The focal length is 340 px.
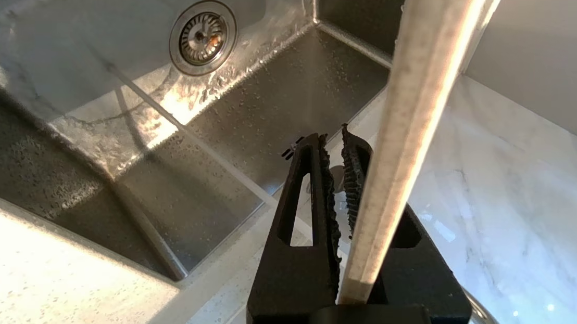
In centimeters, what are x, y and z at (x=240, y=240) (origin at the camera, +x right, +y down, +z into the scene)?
(-6.8, 11.1, 47.9)

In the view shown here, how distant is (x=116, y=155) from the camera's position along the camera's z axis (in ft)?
1.663

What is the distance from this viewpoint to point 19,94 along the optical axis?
1.222 ft

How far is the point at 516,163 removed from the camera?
0.604m

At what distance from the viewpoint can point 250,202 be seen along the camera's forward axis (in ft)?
1.649

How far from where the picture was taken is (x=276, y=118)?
0.566 metres

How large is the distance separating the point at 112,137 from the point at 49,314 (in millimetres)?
270

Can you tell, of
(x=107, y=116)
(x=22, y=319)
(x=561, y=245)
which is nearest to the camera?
(x=22, y=319)

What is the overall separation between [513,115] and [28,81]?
2.597 feet

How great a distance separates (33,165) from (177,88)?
21.0 cm

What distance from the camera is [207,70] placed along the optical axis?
21.41 inches

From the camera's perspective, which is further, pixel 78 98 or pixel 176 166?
pixel 176 166

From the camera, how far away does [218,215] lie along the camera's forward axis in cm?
49.6

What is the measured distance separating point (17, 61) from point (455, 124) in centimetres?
68.6

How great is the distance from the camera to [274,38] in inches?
23.86

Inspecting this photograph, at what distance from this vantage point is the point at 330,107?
0.571m

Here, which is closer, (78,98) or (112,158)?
(78,98)

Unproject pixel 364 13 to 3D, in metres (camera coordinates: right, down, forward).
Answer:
(0.133, -0.260, 0.575)

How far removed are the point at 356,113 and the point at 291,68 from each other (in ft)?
0.488

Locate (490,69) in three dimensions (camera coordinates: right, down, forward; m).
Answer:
(0.415, -0.190, 0.665)

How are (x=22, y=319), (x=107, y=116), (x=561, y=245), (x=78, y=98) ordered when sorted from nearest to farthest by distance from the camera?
(x=22, y=319)
(x=78, y=98)
(x=107, y=116)
(x=561, y=245)

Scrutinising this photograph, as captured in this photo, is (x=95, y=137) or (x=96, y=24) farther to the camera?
(x=95, y=137)

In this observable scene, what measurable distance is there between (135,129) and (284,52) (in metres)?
0.295
